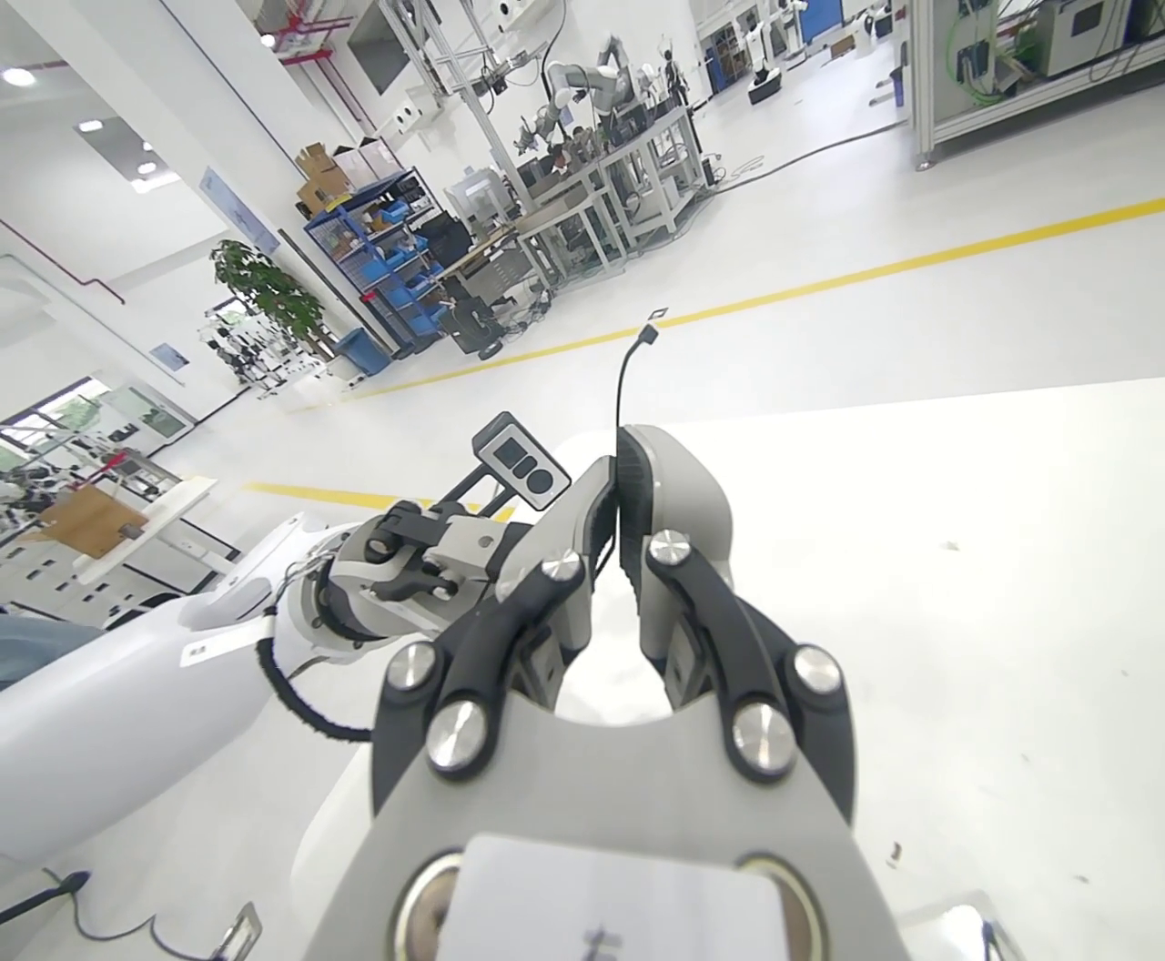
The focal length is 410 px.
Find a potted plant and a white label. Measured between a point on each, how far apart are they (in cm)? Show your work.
Potted plant: at (268, 291), depth: about 443.4 cm
White label: at (523, 899), depth: about 4.4 cm
Offset across the image: about 419.3 cm
Depth offset = 443.4 - 4.4 = 439.0 cm
Straight-line distance = sqrt(offset across the image^2 + depth offset^2) = sqrt(419.3^2 + 439.0^2) = 607.1 cm
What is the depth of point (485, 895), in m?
0.044
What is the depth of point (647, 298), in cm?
298.7
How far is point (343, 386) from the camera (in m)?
5.262
